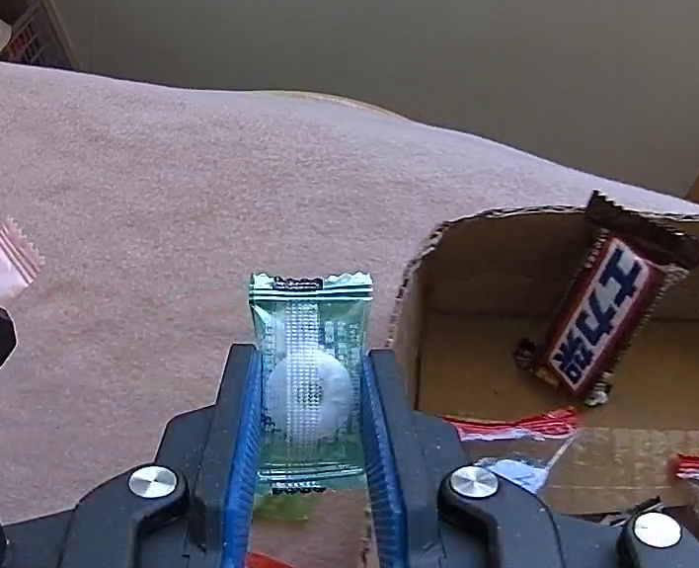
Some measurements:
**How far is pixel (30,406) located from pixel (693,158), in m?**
0.798

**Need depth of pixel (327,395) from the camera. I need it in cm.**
11.4

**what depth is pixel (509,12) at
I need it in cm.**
60.7

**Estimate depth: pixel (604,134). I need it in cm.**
72.9

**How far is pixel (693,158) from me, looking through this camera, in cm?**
71.3

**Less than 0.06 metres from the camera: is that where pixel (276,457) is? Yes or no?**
No.

